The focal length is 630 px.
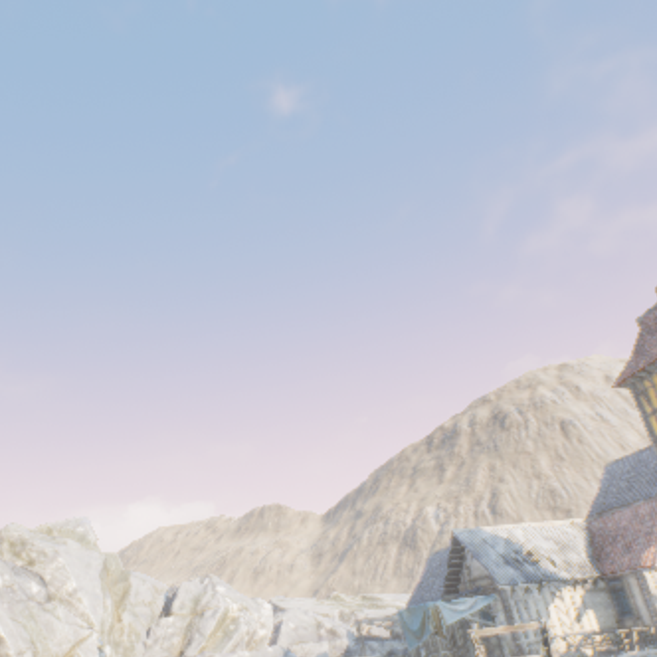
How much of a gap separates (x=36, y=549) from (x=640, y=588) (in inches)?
1278

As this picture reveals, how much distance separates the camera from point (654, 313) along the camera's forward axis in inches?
1137

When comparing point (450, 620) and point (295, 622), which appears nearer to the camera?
point (450, 620)

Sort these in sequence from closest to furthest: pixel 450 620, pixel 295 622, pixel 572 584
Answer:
pixel 450 620
pixel 572 584
pixel 295 622

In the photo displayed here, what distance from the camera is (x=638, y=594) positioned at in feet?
97.7

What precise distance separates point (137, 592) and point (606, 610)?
2707 centimetres

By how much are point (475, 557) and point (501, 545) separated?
1.92m

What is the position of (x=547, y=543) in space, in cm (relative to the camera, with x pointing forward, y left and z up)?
(3291, -1040, -1089)

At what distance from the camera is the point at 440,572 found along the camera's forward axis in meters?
36.8

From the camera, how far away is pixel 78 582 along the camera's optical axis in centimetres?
3509

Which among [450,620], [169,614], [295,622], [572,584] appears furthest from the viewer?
[295,622]

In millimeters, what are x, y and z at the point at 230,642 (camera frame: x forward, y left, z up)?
(35359, 5893, -18801)

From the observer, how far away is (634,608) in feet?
98.1

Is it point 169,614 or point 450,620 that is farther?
point 169,614

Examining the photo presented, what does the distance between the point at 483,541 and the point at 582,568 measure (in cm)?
440

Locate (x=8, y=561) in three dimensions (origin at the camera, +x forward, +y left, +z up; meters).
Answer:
(35.24, 20.00, -14.63)

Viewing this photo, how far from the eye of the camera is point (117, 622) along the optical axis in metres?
35.7

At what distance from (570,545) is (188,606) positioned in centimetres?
2262

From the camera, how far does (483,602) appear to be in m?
29.3

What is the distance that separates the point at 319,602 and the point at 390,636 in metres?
12.4

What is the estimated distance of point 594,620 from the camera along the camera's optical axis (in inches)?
1194

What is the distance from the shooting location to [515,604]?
96.1 ft
